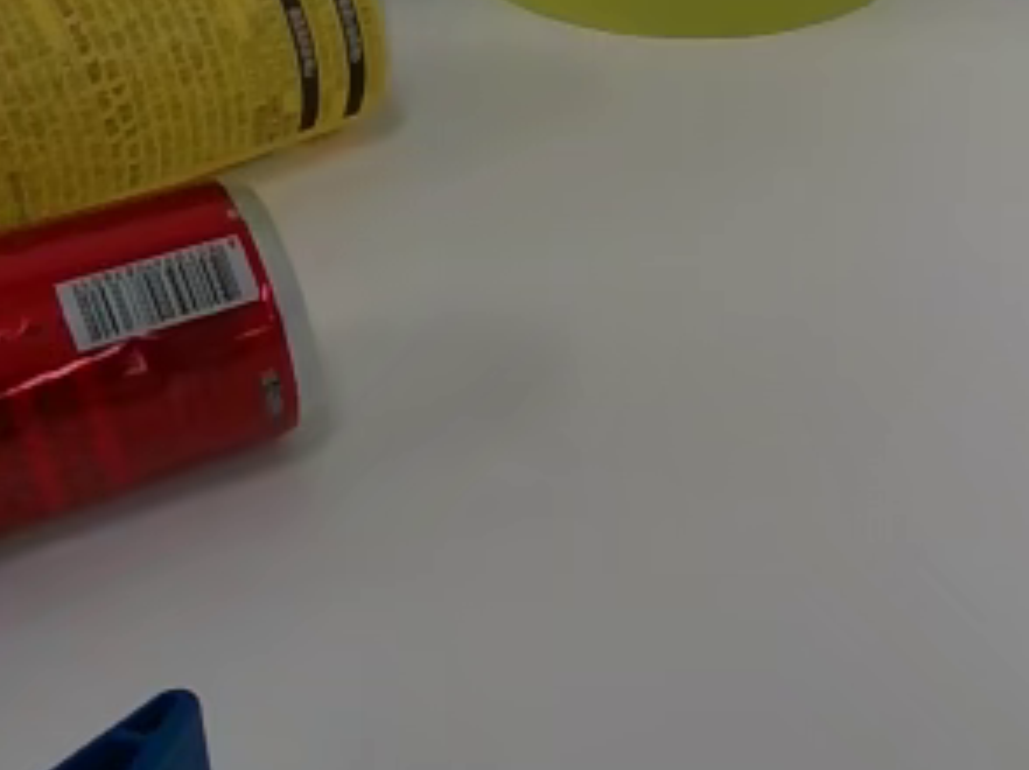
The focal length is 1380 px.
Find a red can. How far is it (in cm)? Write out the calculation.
Location: (92, 358)
Edges: (41, 228), (106, 494)
Size in pixels = √((106 − 41)² + (494 − 228)²) = 274 px
Physical size ≈ 4.9 cm
Depth = focal length × physical size / size in pixels = 1380 × 4.9 / 274 = 24.7 cm
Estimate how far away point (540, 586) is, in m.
0.251
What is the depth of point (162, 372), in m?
0.243
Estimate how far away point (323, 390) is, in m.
0.292
